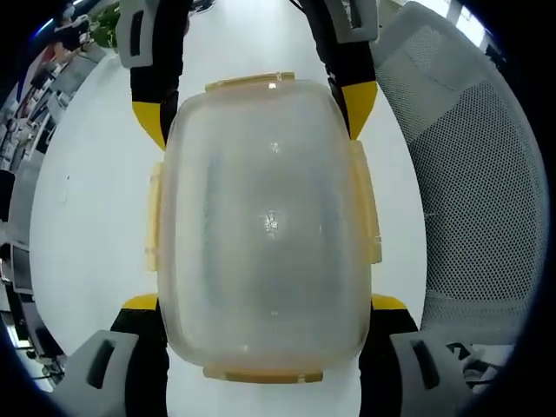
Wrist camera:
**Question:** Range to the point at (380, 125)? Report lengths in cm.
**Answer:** 16.8

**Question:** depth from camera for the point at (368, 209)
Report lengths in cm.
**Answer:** 8.8

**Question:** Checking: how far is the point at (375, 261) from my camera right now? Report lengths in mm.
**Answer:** 82

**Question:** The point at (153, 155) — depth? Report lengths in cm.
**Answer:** 18.0

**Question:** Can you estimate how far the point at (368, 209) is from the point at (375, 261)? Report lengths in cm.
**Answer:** 2.7

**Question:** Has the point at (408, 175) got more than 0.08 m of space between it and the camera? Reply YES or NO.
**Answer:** YES.

